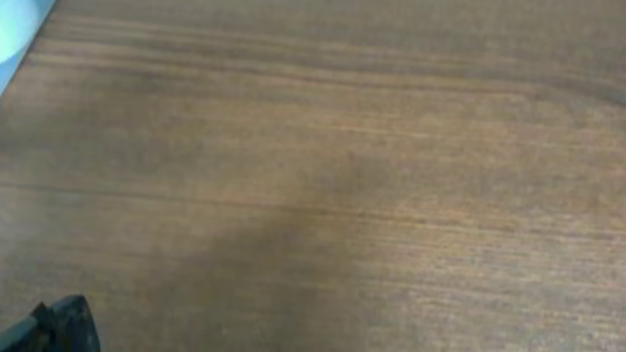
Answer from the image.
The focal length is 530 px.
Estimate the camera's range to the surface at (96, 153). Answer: Roughly 25.2cm.
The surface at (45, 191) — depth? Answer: About 24.4cm.
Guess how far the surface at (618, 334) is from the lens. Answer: About 20.1cm.
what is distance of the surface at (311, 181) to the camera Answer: The depth is 24.0cm.
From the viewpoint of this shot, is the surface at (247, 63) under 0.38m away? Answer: yep
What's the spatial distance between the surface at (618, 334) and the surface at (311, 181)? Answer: I'd say 13.7cm.
